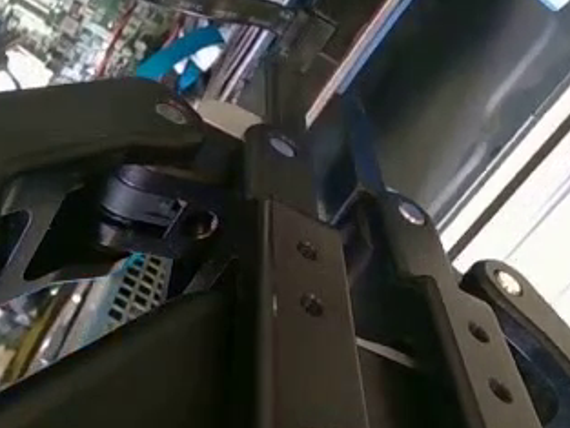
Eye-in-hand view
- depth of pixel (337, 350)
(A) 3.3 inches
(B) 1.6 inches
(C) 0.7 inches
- (A)
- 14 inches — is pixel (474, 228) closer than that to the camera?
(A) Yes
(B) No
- (A)
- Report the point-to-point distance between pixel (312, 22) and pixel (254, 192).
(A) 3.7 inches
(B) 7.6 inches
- (A)
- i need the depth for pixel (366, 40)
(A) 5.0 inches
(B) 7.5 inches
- (B)
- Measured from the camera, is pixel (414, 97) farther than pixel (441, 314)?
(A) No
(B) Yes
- (B)
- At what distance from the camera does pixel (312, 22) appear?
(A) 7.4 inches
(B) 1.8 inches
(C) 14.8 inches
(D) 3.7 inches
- (A)
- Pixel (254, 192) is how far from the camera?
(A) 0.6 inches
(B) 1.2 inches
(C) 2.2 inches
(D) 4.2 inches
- (D)
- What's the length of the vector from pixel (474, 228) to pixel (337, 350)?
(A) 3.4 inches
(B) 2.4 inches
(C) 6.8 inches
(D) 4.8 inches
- (D)
